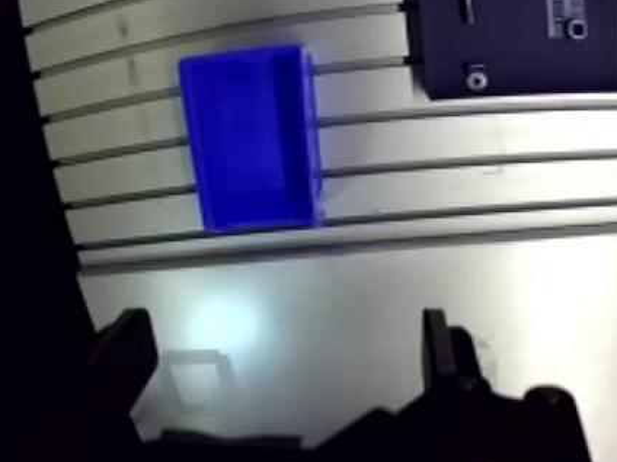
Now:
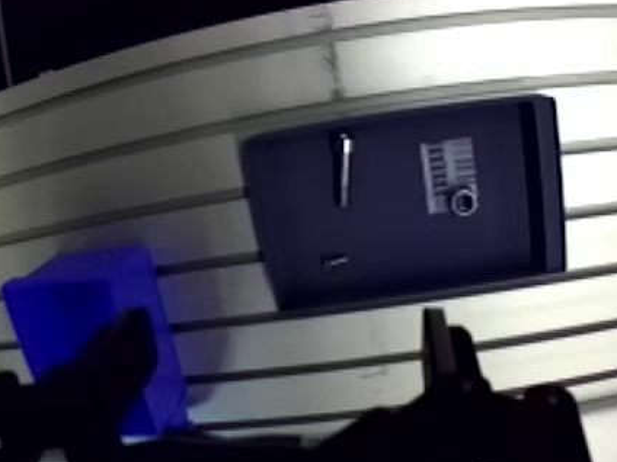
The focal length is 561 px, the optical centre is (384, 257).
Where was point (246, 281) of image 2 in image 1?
[394, 81]
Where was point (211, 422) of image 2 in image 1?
[341, 216]
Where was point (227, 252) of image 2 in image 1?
[381, 55]
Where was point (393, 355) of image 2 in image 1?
[509, 156]
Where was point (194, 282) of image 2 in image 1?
[346, 80]
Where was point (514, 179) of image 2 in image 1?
[612, 19]
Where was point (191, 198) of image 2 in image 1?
[353, 9]
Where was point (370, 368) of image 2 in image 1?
[488, 166]
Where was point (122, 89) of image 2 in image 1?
out of view
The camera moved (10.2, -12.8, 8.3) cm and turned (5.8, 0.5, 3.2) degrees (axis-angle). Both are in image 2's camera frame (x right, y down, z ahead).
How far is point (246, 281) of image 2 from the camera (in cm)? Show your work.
In image 1: (394, 81)
Lens distortion: too large to triangulate
Estimated depth ≈ 41.8 cm
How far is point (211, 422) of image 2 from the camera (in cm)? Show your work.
In image 1: (341, 216)
Lens distortion: too large to triangulate
Estimated depth ≈ 46.2 cm
